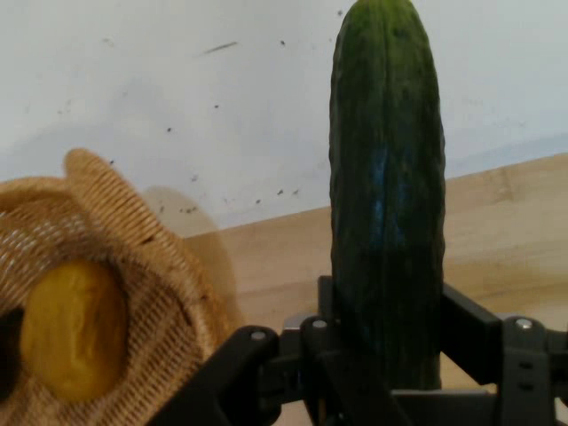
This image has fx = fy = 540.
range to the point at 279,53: 383mm.
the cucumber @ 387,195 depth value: 145mm.
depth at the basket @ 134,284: 377mm.
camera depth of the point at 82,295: 339mm.
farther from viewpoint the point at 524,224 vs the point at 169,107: The point at 169,107.
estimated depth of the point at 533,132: 319mm.
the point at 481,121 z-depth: 330mm.
